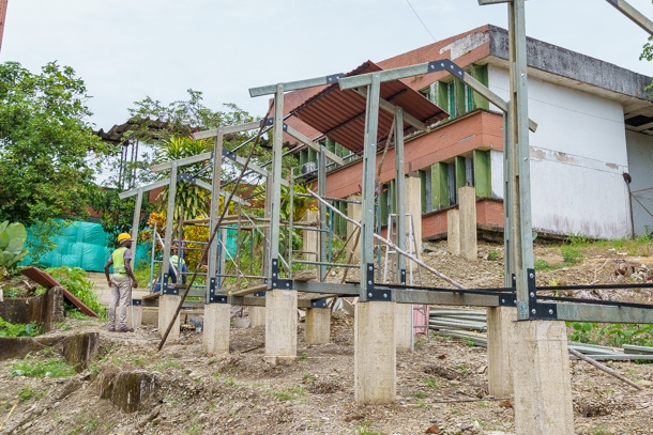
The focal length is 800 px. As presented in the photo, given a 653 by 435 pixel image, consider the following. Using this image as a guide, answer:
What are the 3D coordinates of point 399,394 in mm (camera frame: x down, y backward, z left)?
(1738, -7873, -726)

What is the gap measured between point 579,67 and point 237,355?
1246 centimetres

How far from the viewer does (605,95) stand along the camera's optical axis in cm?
1952

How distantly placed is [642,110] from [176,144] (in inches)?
493

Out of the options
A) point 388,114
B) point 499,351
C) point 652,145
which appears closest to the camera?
point 499,351

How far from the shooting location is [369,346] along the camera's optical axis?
24.0 ft

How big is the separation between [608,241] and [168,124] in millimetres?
16293

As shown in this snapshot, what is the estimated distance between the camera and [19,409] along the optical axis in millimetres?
10376

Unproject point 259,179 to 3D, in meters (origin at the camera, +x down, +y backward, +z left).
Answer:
(-0.67, -13.84, 1.13)

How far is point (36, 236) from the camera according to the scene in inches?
730

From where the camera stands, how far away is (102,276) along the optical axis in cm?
2164

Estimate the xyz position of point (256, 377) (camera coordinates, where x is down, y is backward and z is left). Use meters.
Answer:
(1.71, -8.74, 0.73)

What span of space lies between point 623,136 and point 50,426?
15701 mm

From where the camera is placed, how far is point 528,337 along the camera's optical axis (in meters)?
4.97

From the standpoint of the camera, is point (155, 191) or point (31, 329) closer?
point (31, 329)

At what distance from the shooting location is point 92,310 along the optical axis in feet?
52.4

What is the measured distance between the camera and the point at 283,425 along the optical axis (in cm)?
680

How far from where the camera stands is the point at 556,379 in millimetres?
4938

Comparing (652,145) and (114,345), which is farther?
(652,145)

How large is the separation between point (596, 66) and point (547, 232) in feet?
14.8

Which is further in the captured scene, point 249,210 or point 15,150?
point 15,150

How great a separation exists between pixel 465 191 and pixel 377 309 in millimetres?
8144

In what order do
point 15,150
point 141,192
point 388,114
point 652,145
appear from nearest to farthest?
point 388,114, point 141,192, point 15,150, point 652,145
